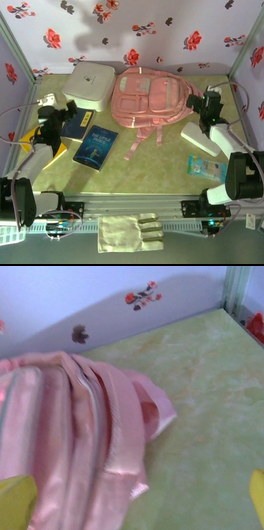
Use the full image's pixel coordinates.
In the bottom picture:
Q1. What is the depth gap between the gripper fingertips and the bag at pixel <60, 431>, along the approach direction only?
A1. Approximately 0.108 metres

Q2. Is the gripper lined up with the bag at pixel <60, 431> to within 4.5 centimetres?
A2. Nope

